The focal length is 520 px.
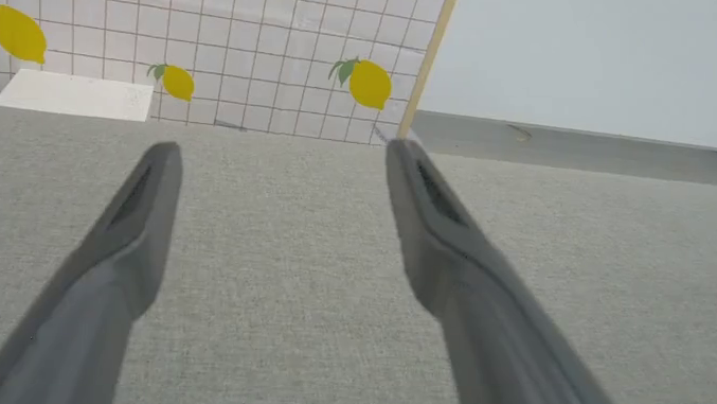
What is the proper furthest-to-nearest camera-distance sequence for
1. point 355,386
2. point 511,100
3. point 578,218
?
point 511,100 → point 578,218 → point 355,386

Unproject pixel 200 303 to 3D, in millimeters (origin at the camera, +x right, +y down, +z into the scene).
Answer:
(-73, 47, 239)

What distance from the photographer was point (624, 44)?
1248 millimetres

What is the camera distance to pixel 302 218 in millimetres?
312

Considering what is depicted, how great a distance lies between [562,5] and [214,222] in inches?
42.92

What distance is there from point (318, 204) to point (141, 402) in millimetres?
164

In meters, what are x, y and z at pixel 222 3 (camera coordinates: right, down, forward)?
(-0.214, -0.318, 0.778)

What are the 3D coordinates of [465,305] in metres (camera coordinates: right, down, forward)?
(0.015, 0.015, 0.083)

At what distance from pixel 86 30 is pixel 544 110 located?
3.439 feet

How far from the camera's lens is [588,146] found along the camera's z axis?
1465mm

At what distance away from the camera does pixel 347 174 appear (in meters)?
0.372

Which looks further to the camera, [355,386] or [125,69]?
[125,69]

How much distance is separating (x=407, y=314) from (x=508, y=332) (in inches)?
7.84

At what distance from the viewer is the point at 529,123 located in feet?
4.368

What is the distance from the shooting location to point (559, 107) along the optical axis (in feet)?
4.331

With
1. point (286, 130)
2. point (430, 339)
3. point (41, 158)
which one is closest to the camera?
point (430, 339)

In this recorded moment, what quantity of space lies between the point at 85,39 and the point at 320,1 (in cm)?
39.4

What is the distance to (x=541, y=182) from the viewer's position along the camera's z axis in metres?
0.455

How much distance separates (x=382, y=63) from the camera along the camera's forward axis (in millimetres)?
913

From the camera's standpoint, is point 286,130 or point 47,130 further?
point 286,130

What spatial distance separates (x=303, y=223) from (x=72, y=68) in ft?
2.269

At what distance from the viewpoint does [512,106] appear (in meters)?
1.285
